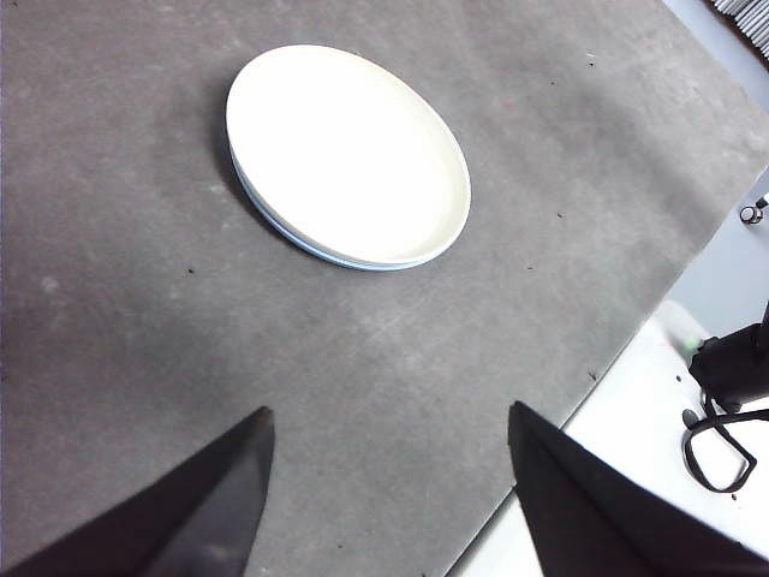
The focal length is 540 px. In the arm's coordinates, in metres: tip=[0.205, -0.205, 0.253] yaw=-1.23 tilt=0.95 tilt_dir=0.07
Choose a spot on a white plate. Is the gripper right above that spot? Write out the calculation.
White plate: at (349, 161)
Where the gripper would land: (253, 543)
Error right in the picture ≈ 0.039 m
Error up in the picture ≈ 0.287 m
Picture right, in the arm's axes = (cos(yaw), sin(yaw)) = (cos(-1.23), sin(-1.23)) = (0.334, -0.942)
Picture up, in the arm's axes = (-sin(yaw), cos(yaw)) = (0.942, 0.334)
Move = error right × picture right + error up × picture up = 0.039 × (0.334, -0.942) + 0.287 × (0.942, 0.334) = (0.283, 0.059) m
Goal = tip + move = (0.205, -0.205) + (0.283, 0.059) = (0.488, -0.146) m
Length of the move = √(0.283² + 0.059²) = 0.289 m
Lined up (within 0.02 m)? 0.289 ≥ 0.02, so no
